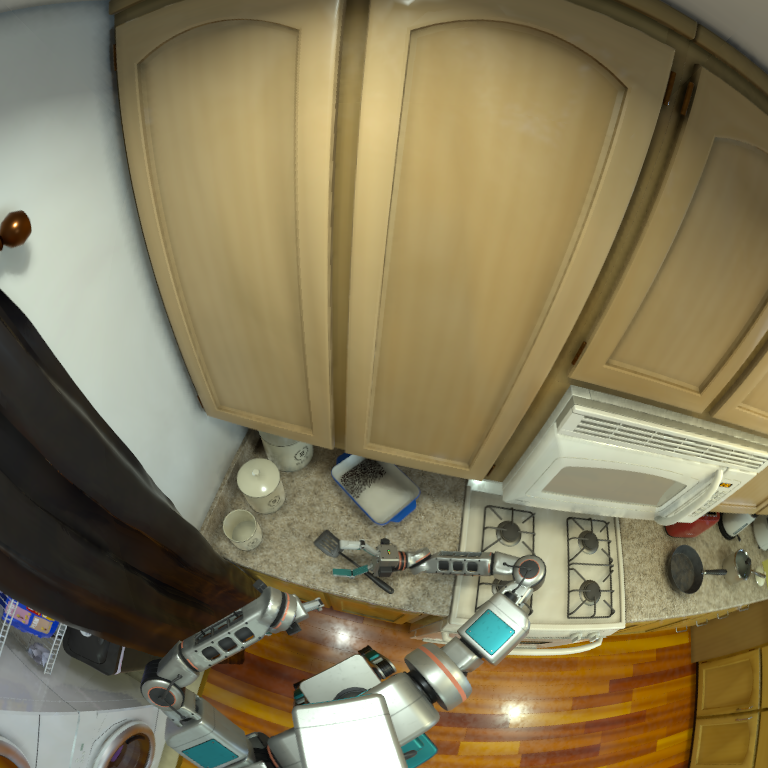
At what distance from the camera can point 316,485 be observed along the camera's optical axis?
1.33 m

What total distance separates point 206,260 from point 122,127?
0.33 meters

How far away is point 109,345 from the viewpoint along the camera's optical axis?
56.5 centimetres

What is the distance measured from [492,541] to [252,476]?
91.4cm

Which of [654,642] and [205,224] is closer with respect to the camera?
[205,224]

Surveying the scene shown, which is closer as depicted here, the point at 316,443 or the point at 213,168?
the point at 213,168

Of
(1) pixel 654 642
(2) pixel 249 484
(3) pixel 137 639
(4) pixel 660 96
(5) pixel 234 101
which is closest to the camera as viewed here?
(4) pixel 660 96

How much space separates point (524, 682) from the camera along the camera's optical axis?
4.833 feet

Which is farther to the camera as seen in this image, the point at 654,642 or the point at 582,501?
the point at 654,642

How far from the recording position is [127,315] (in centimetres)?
60.0

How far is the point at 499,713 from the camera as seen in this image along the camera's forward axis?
1345mm

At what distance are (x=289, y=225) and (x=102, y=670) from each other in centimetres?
188.2

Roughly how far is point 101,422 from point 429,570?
3.076 feet

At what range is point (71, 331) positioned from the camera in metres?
0.46

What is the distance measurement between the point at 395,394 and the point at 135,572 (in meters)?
0.78

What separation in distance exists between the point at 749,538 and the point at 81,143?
3046 millimetres

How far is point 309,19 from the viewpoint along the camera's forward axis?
0.27 meters

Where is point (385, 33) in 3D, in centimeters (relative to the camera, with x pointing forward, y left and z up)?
(28.1, -0.2, 41.6)

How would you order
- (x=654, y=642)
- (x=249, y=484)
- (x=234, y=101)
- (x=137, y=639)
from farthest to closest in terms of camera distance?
(x=654, y=642) > (x=249, y=484) > (x=137, y=639) > (x=234, y=101)

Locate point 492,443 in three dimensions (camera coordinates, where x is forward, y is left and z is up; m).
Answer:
(0.787, -0.248, -0.136)

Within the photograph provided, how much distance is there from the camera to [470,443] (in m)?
0.82

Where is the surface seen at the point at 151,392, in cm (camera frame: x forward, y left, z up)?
(73.2, 55.4, -2.0)

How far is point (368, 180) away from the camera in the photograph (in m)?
0.43
